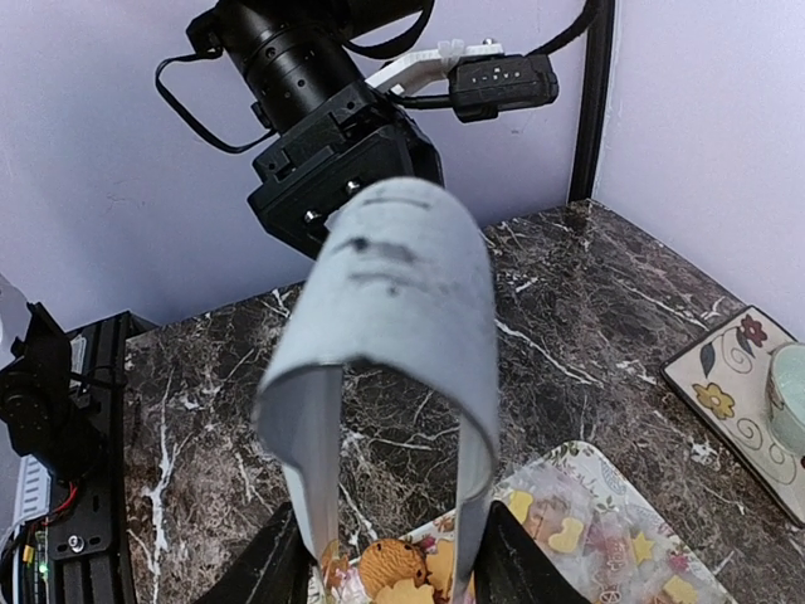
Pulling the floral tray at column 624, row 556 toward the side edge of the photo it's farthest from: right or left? left
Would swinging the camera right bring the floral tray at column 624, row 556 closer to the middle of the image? yes
